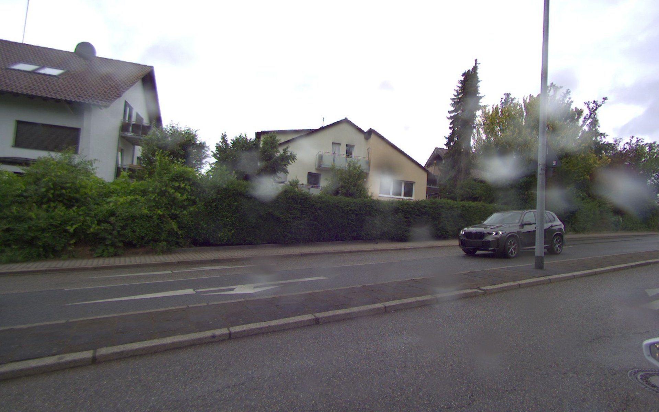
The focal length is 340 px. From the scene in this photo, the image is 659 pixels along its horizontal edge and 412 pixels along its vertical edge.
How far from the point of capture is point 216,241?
1378cm

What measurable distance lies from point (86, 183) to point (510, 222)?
50.5 ft

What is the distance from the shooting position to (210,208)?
43.5ft

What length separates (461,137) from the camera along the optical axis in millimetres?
30986

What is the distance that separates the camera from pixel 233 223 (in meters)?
13.7

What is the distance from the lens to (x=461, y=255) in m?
12.0

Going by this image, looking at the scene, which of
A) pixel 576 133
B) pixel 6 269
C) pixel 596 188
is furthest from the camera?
pixel 596 188

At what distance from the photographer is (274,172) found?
962 inches

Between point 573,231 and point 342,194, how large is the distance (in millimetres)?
22196

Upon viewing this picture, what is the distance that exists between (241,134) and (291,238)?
41.9ft

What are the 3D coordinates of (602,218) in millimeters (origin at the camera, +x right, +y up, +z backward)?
(25277, -913, -31621)

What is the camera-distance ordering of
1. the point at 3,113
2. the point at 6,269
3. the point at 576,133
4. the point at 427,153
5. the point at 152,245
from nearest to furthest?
the point at 6,269
the point at 152,245
the point at 3,113
the point at 576,133
the point at 427,153

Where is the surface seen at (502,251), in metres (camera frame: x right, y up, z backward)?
(6.46, -1.58, -12.82)

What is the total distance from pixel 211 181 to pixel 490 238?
11012 mm

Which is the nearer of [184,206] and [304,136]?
[184,206]

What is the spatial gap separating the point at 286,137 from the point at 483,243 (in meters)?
19.5

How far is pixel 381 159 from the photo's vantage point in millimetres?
28905

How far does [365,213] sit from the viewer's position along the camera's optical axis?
17331 mm

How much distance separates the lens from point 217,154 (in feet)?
82.0

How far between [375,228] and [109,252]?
456 inches

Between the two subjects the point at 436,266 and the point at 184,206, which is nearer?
the point at 436,266

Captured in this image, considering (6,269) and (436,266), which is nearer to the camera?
(6,269)

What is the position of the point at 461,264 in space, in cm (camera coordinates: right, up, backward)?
(384, -160, -1005)
